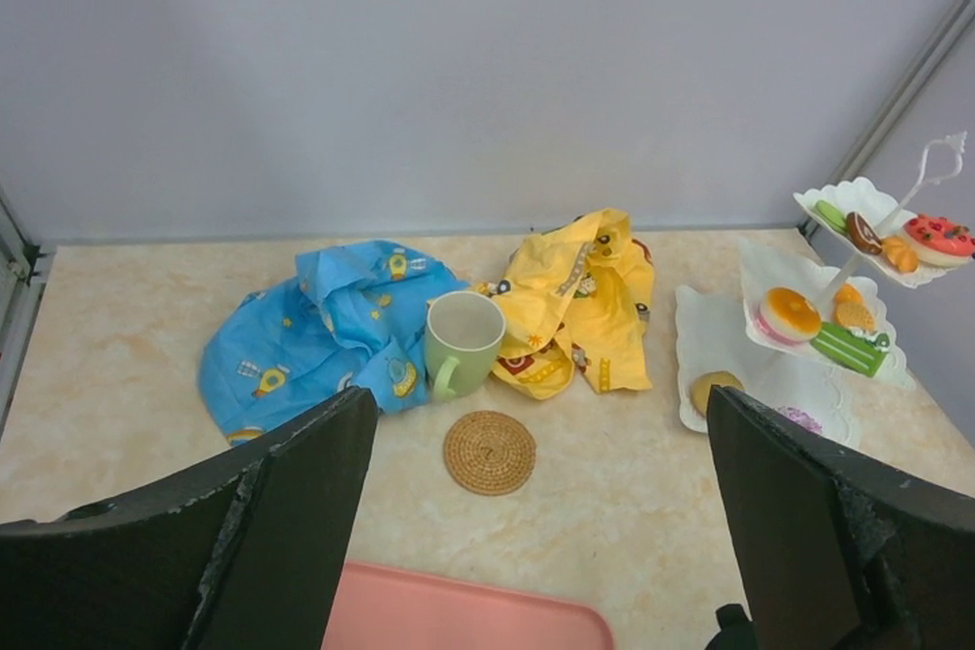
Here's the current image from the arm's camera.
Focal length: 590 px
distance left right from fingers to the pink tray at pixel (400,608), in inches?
4.7 in left

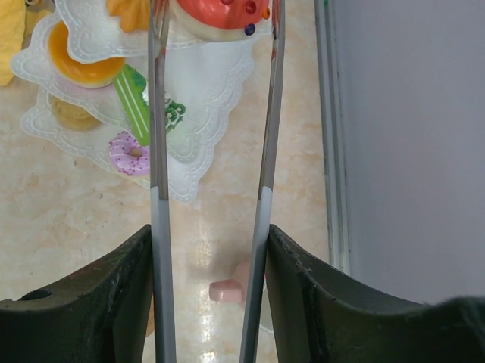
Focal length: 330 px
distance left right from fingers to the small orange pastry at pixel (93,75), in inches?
4.4 in left

